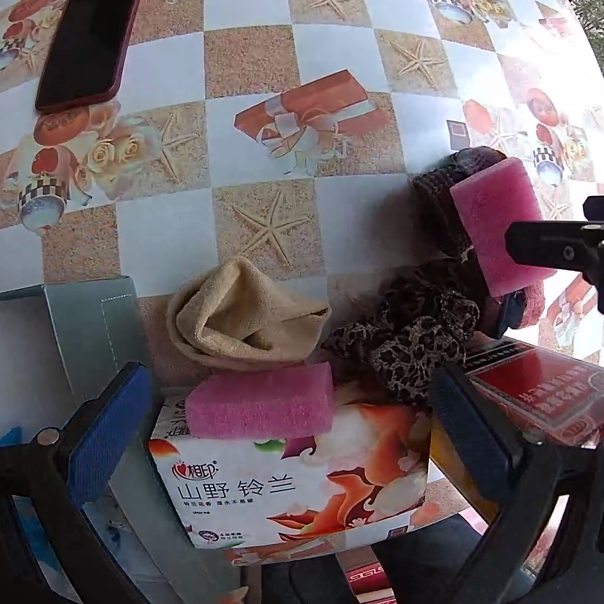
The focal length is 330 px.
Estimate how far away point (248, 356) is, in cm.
13.7
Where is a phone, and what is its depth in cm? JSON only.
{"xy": [93, 35], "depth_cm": 17.2}
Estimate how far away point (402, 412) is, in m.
0.154
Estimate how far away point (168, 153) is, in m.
0.194
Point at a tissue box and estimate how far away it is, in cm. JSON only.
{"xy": [297, 495], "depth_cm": 14.7}
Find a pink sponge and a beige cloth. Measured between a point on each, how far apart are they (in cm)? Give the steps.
Pink sponge: pixel (287, 402), depth ≈ 13.7 cm
Beige cloth: pixel (231, 317), depth ≈ 14.6 cm
Offset in the image plane ≈ 4.5 cm
Depth offset = 14.6 - 13.7 = 0.9 cm
Distance = √(offset in the image plane² + depth offset²) = √(4.5² + 0.9²) = 4.6 cm
